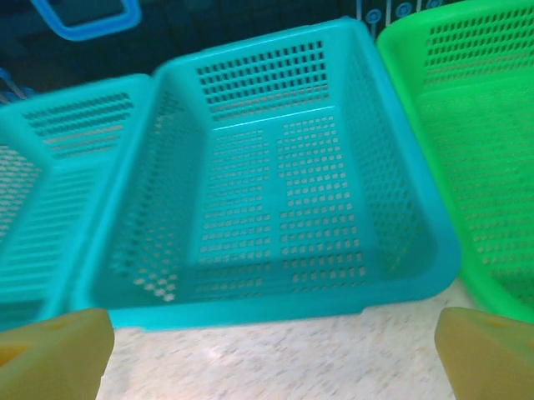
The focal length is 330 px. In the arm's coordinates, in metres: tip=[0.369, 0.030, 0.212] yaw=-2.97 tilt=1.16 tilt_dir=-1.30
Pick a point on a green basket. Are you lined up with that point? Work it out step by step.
Green basket: pixel (501, 124)
Where the gripper would land, going straight down: below the picture
Gap right in the picture ≈ 0.226 m
Gap up in the picture ≈ 0.271 m
Picture right, in the arm's axes = (cos(yaw), sin(yaw)) = (cos(-2.97), sin(-2.97)) = (-0.985, -0.171)
Picture up, in the arm's axes = (-sin(yaw), cos(yaw)) = (0.171, -0.985)
Move = gap right * picture right + gap up * picture up = 0.226 * (-0.985, -0.171) + 0.271 * (0.171, -0.985) = (-0.176, -0.306) m
New position = tip + move = (0.369, 0.030) + (-0.176, -0.306) = (0.193, -0.276) m
Distance to move = sqrt((-0.176)^2 + (-0.306)^2) = 0.353 m
Lined up (within 0.02 m)? 0.353 >= 0.02, so no
